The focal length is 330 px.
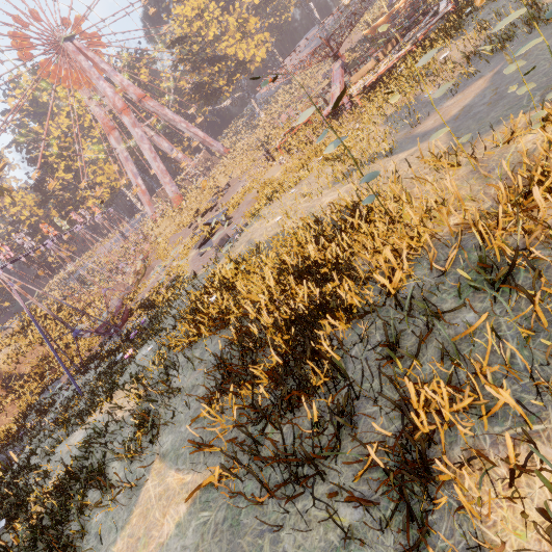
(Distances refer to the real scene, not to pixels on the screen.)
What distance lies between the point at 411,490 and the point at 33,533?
6.35 metres

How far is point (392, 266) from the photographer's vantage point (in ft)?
15.1

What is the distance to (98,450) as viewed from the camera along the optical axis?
644cm

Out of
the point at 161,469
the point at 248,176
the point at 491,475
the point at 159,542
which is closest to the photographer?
the point at 491,475

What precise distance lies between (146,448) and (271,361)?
2427mm

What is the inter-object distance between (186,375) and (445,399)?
474cm

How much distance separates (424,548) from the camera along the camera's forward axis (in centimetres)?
240

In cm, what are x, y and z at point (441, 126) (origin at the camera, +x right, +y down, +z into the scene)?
(369, -338, 751)

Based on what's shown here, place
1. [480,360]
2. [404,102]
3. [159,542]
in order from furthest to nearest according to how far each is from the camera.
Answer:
[404,102] → [159,542] → [480,360]

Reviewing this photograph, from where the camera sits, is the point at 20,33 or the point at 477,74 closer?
the point at 477,74

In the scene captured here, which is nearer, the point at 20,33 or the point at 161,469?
the point at 161,469

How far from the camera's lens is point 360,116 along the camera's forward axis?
48.5 feet

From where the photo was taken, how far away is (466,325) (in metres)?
3.27

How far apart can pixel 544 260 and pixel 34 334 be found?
27674 millimetres

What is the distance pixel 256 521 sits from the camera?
3.30m

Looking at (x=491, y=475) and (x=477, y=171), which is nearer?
(x=491, y=475)

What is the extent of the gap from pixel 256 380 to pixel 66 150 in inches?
2336

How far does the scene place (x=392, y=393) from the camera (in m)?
3.31

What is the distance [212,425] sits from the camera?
471 cm

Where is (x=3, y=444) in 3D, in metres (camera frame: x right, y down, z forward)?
(-12.04, 7.39, 14.43)

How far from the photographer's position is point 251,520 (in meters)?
3.34

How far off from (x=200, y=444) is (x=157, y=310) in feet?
39.1

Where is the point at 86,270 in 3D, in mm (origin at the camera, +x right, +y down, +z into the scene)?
(-35748, -1118, 60724)
